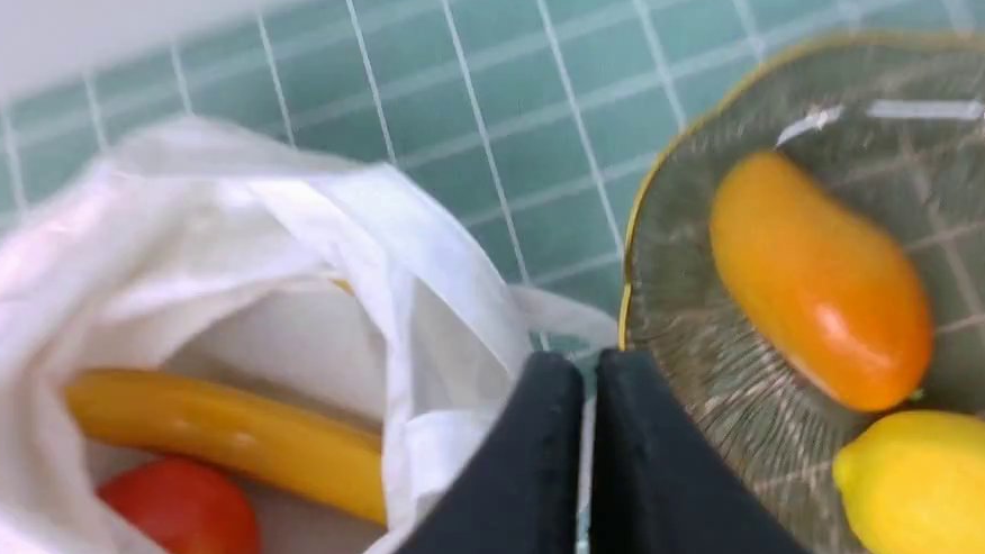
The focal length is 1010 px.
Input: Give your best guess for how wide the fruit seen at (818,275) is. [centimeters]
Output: 6.5 cm
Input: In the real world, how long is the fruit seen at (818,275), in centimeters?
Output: 11.5 cm
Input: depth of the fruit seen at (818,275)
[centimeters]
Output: 40.4 cm
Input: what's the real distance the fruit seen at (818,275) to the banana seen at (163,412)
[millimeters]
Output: 270 mm
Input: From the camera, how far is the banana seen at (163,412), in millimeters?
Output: 415 mm
